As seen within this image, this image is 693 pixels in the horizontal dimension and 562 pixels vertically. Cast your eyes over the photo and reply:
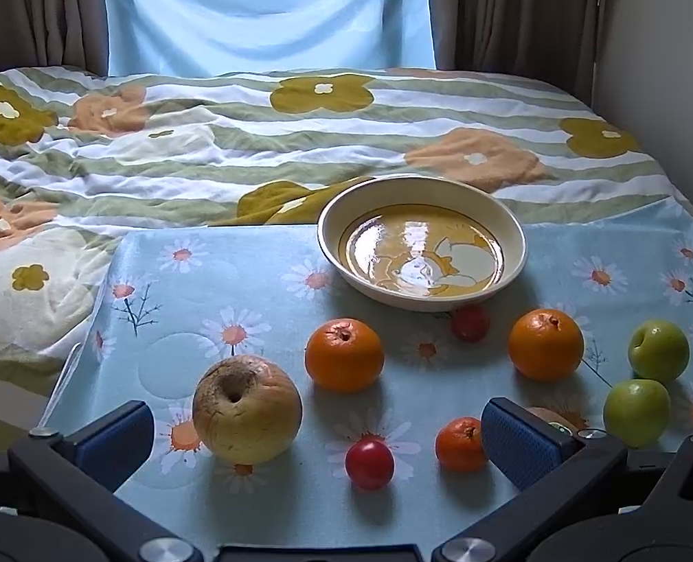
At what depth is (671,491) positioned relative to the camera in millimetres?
70

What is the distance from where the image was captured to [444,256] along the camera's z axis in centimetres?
49.5

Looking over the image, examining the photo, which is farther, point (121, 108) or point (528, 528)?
point (121, 108)

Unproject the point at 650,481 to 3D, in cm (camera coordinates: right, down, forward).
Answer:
(6.2, 4.0, 8.4)

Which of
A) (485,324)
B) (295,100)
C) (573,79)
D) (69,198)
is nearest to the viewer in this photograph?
(485,324)

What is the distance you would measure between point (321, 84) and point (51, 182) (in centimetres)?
73.4

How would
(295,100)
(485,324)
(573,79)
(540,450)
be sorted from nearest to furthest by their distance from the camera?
(540,450)
(485,324)
(295,100)
(573,79)

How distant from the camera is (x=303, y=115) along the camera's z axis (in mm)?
1187

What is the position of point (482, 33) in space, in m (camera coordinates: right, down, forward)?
(0.456, -0.812, 1.510)

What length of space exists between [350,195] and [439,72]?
3.494 feet

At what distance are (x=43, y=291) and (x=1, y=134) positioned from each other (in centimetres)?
60.8

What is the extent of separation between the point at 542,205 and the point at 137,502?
83.8 centimetres

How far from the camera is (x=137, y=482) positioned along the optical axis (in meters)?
0.319

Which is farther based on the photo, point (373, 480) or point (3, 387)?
point (3, 387)

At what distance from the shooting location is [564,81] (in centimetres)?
154.6

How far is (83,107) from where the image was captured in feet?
4.137

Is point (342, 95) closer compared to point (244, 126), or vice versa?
point (244, 126)

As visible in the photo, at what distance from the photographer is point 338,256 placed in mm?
488

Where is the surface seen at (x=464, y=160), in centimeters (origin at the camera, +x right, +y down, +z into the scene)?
(24.5, -24.9, 102.1)

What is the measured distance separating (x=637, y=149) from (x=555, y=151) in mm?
219

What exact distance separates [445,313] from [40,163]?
1.048 m

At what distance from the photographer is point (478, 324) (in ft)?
1.353

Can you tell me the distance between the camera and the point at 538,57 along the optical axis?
1524 millimetres
